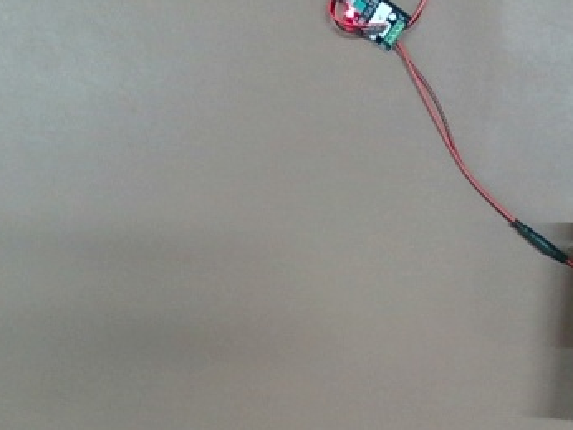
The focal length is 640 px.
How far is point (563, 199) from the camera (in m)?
0.579
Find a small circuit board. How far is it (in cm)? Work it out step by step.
Position in the image: (385, 20)
Edges: (353, 2), (400, 34)
Apparent size = √((400 - 353)² + (34 - 2)²) = 57 px
True size ≈ 4.8 cm
Distance from the camera = focal length × true size / apparent size = 640 × 4.8 / 57 = 53.9 cm
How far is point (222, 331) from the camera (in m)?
0.616
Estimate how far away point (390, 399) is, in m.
0.621
